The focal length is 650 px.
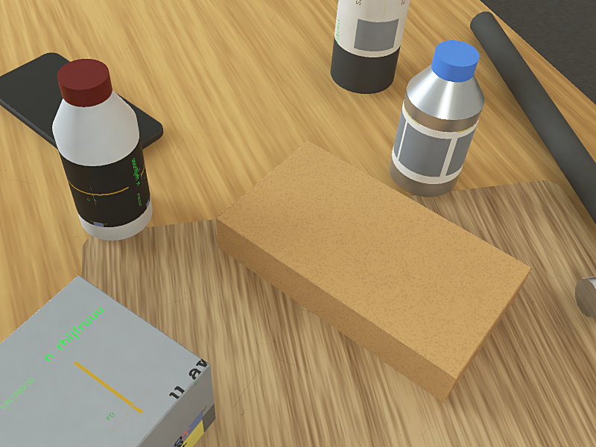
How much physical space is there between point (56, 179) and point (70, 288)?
0.173 metres

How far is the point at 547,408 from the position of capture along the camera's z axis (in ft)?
1.327

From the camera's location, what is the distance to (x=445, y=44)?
45.1 centimetres

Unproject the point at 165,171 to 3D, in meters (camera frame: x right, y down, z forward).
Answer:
(-0.105, -0.041, 0.518)

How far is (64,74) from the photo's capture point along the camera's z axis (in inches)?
15.28

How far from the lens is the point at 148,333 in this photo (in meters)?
0.345

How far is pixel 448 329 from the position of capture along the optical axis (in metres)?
0.398

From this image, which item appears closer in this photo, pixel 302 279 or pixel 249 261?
pixel 302 279

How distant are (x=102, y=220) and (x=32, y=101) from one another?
0.166 m

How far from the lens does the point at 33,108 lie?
54.5 centimetres

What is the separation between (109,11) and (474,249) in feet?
1.452

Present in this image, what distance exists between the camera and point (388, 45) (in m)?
0.559

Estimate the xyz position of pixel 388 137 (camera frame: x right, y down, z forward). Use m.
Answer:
(0.077, -0.074, 0.558)

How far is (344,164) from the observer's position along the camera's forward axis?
485 mm

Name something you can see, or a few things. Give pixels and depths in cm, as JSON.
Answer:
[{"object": "box", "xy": [373, 265], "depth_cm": 42.6}, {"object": "bottle", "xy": [101, 153], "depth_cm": 40.5}]

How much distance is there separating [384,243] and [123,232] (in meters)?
0.185

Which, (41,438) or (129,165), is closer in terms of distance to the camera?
(41,438)

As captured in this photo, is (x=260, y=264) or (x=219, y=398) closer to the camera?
(x=219, y=398)
